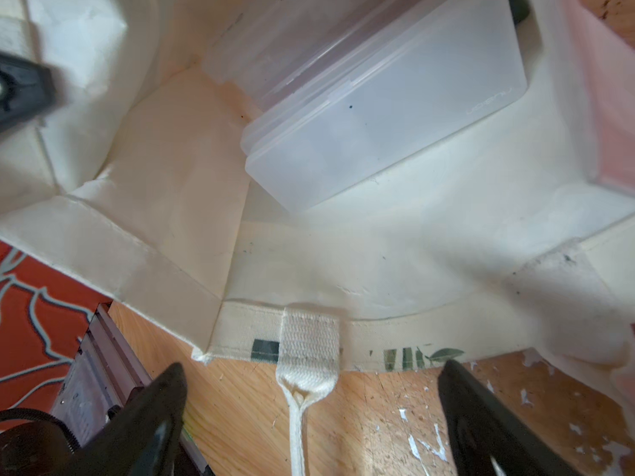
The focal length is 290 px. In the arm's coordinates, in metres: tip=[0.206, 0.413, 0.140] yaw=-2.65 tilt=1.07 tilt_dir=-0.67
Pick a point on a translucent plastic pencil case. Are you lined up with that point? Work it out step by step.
Translucent plastic pencil case: pixel (383, 93)
Going straight down, the gripper lands at: (428, 375)
Error right in the image ≈ 0.026 m (as if seen from straight overhead; perspective puts the point's pixel left of the landing spot)
Error up in the image ≈ 0.130 m
Image right, in the arm's axes = (cos(yaw), sin(yaw)) = (cos(-2.65), sin(-2.65)) = (-0.882, -0.472)
Image up, in the arm's axes = (-sin(yaw), cos(yaw)) = (0.472, -0.882)
Move = error right × image right + error up × image up = 0.026 × (-0.882, -0.472) + 0.130 × (0.472, -0.882) = (0.038, -0.127) m
New position = tip + move = (0.206, 0.413) + (0.038, -0.127) = (0.244, 0.286) m
Length of the move = √(0.038² + (-0.127)²) = 0.133 m
Lined up (within 0.02 m)? 0.133 ≥ 0.02, so no
